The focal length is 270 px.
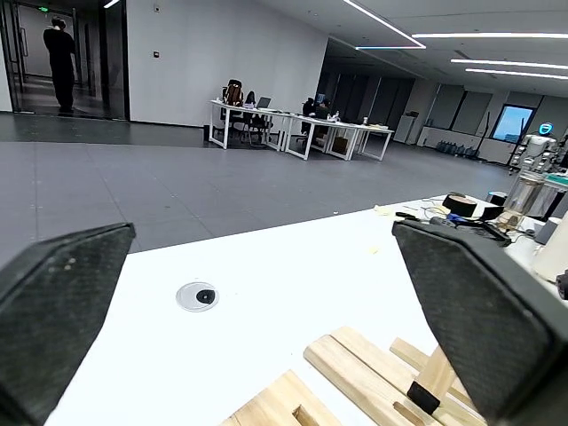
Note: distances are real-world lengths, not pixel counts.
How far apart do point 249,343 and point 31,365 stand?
301 mm

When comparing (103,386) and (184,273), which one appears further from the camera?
(184,273)

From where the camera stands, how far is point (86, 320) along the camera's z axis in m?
0.07

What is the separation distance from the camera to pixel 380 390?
295 millimetres

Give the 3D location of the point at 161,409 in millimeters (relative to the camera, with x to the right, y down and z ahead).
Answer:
(-107, 171, 245)

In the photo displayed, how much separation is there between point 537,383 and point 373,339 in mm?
359

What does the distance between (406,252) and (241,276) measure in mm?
384

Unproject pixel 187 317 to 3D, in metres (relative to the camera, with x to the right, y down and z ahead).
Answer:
(-0.119, 0.123, 0.348)

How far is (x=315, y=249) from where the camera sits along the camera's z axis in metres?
0.58

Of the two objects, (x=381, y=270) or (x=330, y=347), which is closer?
(x=330, y=347)

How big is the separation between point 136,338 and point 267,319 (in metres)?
0.16

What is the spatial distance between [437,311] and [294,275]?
0.41 m

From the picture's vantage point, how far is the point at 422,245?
0.256ft

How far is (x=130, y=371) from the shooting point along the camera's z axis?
27.2 centimetres

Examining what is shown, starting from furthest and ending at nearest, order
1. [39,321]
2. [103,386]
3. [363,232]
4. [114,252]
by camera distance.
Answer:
[363,232], [103,386], [114,252], [39,321]

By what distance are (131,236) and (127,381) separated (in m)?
0.24

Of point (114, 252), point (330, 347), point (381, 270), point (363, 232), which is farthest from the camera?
point (363, 232)

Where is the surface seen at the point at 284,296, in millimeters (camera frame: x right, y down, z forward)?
(7, 118, 422)

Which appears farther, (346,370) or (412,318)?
(412,318)

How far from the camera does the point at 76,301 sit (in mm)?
68

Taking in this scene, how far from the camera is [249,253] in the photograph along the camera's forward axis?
0.52 metres

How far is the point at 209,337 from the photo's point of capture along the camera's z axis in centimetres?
32.6

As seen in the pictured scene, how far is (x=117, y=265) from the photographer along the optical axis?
3.41 inches
